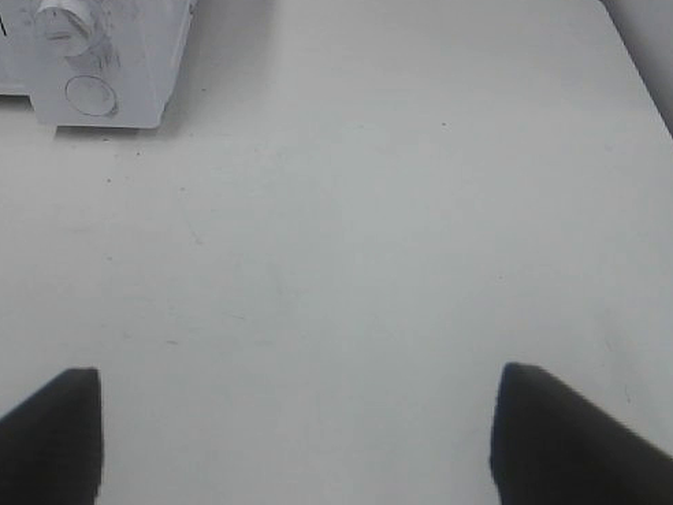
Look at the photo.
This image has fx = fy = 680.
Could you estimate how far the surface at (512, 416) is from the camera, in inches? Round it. 5 in
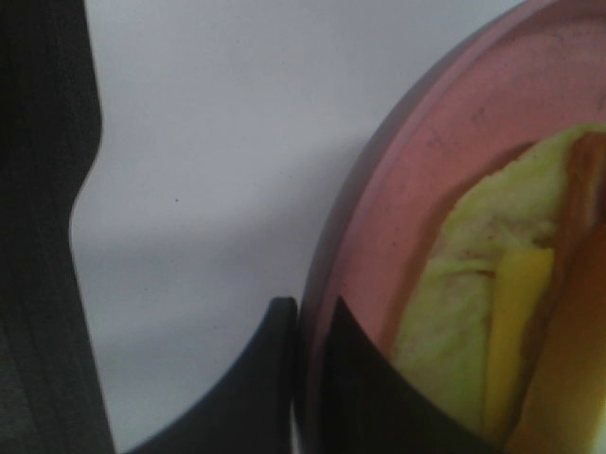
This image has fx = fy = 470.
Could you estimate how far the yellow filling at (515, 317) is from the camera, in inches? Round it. 5 in
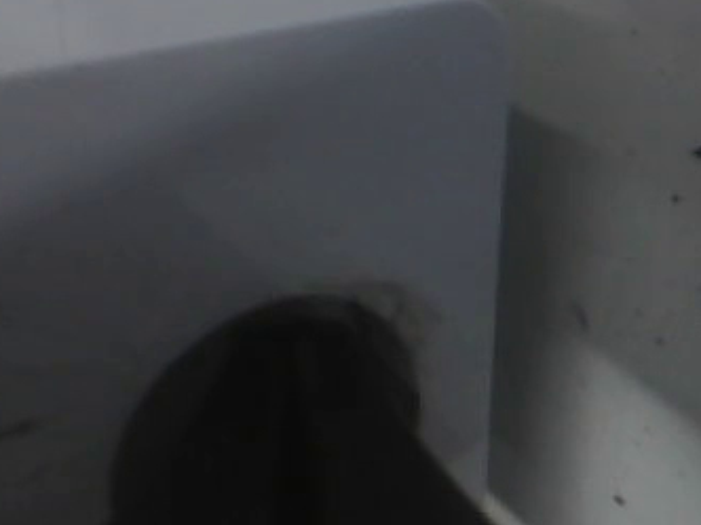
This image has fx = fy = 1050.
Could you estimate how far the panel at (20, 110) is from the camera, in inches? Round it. 3 in
